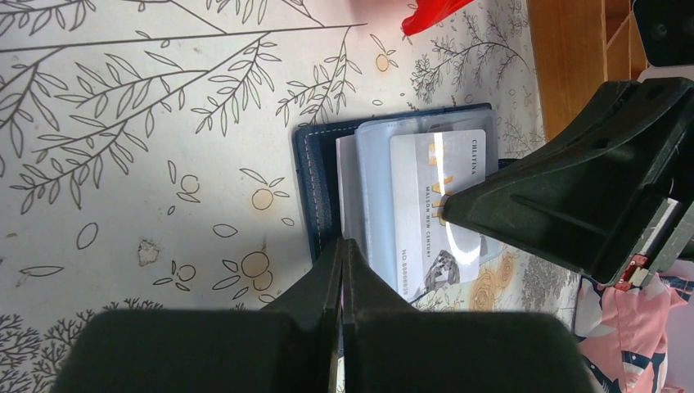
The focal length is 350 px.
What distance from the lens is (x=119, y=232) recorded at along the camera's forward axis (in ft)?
0.324

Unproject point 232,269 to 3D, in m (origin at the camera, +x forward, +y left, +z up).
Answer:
(0.123, 0.041, -0.024)

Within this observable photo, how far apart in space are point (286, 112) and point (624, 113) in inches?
6.45

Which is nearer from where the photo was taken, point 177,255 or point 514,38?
point 177,255

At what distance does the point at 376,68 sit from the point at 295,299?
0.120 m

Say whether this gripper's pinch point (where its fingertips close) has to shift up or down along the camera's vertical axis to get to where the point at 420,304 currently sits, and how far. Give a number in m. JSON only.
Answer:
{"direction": "down", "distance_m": 0.042}

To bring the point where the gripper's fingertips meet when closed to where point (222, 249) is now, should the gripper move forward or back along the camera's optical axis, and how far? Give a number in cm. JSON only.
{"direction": "back", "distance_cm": 2.9}

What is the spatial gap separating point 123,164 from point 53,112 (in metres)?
0.019

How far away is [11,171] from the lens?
0.083 metres

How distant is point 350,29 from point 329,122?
0.042 meters

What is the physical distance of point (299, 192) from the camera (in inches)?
5.52

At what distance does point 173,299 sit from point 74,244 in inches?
1.26

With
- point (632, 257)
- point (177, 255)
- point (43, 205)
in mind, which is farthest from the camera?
point (632, 257)

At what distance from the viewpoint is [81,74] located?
3.55 inches

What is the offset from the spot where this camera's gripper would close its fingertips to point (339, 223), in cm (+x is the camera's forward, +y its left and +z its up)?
(0.4, 0.2, 0.8)

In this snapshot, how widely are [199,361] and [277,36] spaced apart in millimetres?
123

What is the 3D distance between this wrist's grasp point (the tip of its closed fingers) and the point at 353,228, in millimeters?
9

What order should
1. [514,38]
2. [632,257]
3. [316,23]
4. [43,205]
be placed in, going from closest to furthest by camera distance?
[43,205]
[316,23]
[632,257]
[514,38]

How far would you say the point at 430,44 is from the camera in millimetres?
191

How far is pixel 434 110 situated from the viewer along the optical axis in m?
0.198

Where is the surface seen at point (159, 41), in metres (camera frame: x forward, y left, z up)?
(0.102, 0.055, 0.046)

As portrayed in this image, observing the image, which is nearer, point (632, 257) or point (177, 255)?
point (177, 255)

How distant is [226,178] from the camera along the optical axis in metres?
0.119

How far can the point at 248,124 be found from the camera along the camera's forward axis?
4.83 inches

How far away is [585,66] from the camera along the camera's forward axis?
0.885ft

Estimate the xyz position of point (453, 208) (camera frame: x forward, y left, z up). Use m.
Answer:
(0.184, -0.055, -0.004)

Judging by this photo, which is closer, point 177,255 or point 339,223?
point 177,255
